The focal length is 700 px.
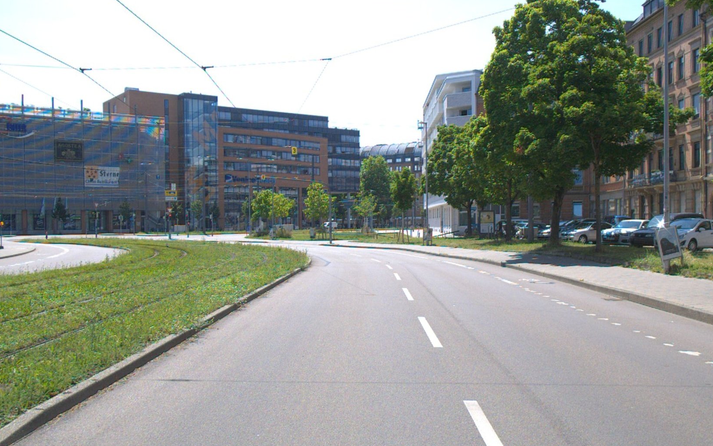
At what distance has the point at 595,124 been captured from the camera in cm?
2769

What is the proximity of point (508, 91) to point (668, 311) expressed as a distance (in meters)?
23.0

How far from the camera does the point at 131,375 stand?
23.2 ft

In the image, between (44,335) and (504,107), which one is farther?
(504,107)

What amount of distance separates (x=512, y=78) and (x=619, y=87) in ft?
16.7

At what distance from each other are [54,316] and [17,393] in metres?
6.10

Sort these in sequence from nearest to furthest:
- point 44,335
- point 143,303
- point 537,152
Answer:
point 44,335
point 143,303
point 537,152

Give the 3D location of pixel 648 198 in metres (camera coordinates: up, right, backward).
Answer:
(2.07, 26.45, -62.58)

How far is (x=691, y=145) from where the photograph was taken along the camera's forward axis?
178 ft

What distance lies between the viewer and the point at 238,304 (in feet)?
42.2

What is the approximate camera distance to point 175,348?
8760 millimetres

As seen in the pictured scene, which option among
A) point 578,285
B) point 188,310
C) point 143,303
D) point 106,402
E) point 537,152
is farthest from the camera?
point 537,152

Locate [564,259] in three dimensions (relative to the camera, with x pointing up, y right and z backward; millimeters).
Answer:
(-1504, 8964, -29893)

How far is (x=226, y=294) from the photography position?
14307mm

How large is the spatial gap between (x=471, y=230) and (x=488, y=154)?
131ft

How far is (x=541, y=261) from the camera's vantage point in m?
29.6

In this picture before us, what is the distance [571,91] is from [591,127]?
5.20ft

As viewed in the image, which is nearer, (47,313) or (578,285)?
(47,313)

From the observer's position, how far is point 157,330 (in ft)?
30.9

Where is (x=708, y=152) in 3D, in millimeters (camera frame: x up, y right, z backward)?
(5047, 26312, -51684)

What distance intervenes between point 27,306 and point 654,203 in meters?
58.3

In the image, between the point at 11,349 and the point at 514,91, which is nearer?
the point at 11,349

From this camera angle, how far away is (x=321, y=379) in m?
7.23
